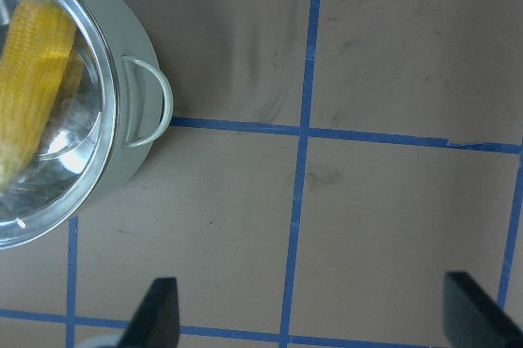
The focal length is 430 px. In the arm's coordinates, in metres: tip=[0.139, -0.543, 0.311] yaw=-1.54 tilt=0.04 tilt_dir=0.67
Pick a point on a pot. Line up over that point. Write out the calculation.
Pot: pixel (43, 160)
Where the gripper would land: (293, 158)
Offset right in the picture ≈ -0.230 m
Offset up in the picture ≈ 0.011 m
Picture right, in the arm's axes = (cos(yaw), sin(yaw)) = (cos(-1.54), sin(-1.54)) = (0.031, -1.000)
Picture up, in the arm's axes = (-sin(yaw), cos(yaw)) = (1.000, 0.031)
Move = offset right · picture right + offset up · picture up = -0.230 · (0.031, -1.000) + 0.011 · (1.000, 0.031) = (0.004, 0.230) m
Goal = tip + move = (0.139, -0.543) + (0.004, 0.230) = (0.143, -0.313) m
Distance to move = √(0.004² + 0.230²) = 0.230 m
Already lined up (within 0.02 m)? 0.230 ≥ 0.02, so no
